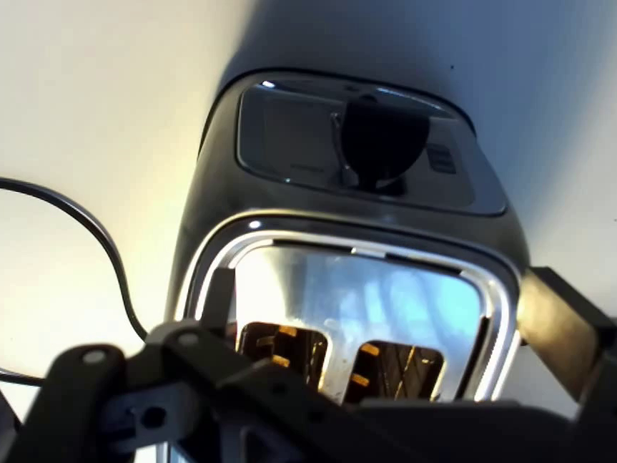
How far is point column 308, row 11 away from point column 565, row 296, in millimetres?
250 mm

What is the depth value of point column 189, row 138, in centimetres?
35.8 cm

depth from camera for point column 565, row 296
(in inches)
5.6 in

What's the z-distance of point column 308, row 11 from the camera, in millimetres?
326 mm

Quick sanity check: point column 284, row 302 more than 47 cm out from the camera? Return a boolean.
false

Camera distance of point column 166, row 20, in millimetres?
325 mm

